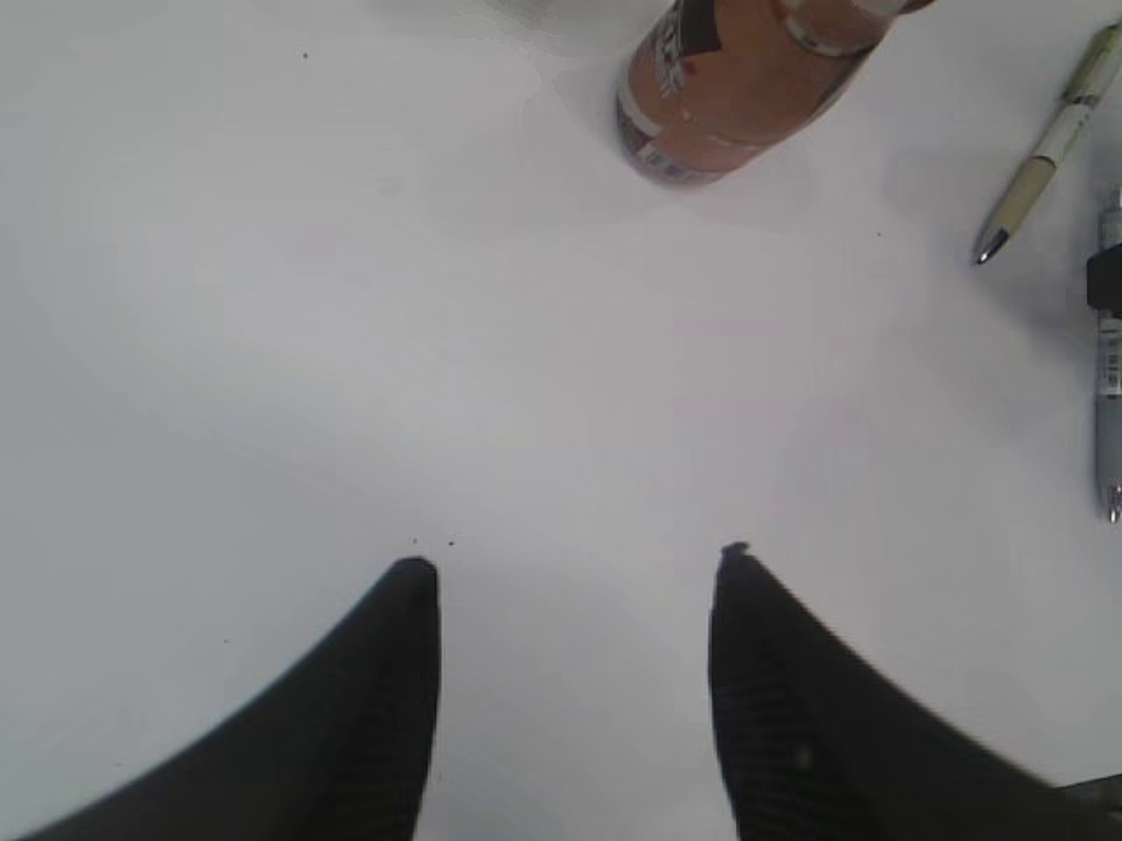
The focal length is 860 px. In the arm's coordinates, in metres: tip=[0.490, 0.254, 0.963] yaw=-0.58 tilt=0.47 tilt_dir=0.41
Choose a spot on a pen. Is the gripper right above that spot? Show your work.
Pen: pixel (1096, 70)
Spot straight below the gripper: (425, 493)
Offset right in the picture ~ 0.287 m
Offset up in the picture ~ 0.180 m
Picture right, in the arm's axes = (cos(yaw), sin(yaw)) = (cos(-0.58), sin(-0.58)) = (0.836, -0.548)
Picture up, in the arm's axes = (-sin(yaw), cos(yaw)) = (0.548, 0.836)
Move = offset right * picture right + offset up * picture up = 0.287 * (0.836, -0.548) + 0.180 * (0.548, 0.836) = (0.339, -0.007) m
Goal = tip + move = (0.490, 0.254) + (0.339, -0.007) = (0.829, 0.247) m
Distance to move = sqrt(0.339**2 + (-0.007)**2) = 0.339 m
Lined up (within 0.02 m)? 0.339 >= 0.02, so no
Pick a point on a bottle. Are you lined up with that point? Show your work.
Bottle: pixel (726, 77)
Spot straight below the gripper: (425, 493)
Offset right in the picture ~ 0.076 m
Offset up in the picture ~ 0.125 m
Picture right, in the arm's axes = (cos(yaw), sin(yaw)) = (cos(-0.58), sin(-0.58)) = (0.836, -0.548)
Picture up, in the arm's axes = (-sin(yaw), cos(yaw)) = (0.548, 0.836)
Move = offset right * picture right + offset up * picture up = 0.076 * (0.836, -0.548) + 0.125 * (0.548, 0.836) = (0.132, 0.063) m
Goal = tip + move = (0.490, 0.254) + (0.132, 0.063) = (0.622, 0.317) m
Distance to move = sqrt(0.132**2 + 0.063**2) = 0.146 m
Lined up (within 0.02 m)? 0.146 >= 0.02, so no
